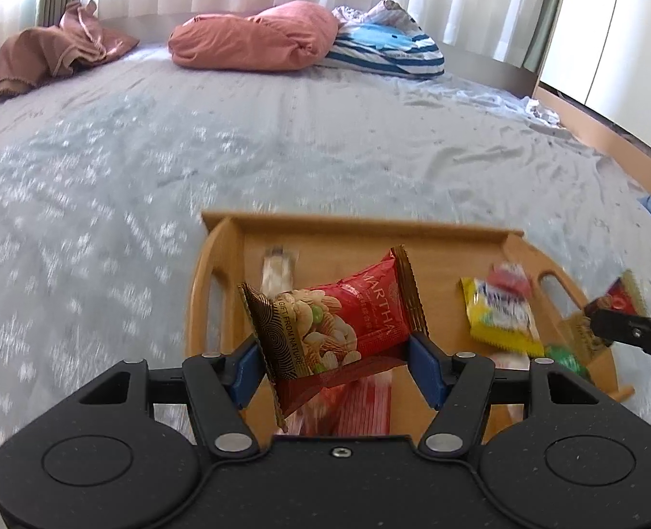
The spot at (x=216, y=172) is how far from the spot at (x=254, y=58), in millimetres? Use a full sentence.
The distance from the spot at (x=254, y=58) to the spot at (x=216, y=172) is 618 millimetres.

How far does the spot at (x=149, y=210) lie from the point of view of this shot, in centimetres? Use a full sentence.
From where the picture was taken, the spot at (x=149, y=210) is about 34.1 centimetres away.

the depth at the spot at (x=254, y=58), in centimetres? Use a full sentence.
The depth of the spot at (x=254, y=58) is 85.0 centimetres.

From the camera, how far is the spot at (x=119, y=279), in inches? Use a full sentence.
In camera coordinates, the spot at (x=119, y=279) has a depth of 10.3 inches.

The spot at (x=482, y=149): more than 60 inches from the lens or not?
no

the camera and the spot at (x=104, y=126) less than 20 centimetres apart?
no

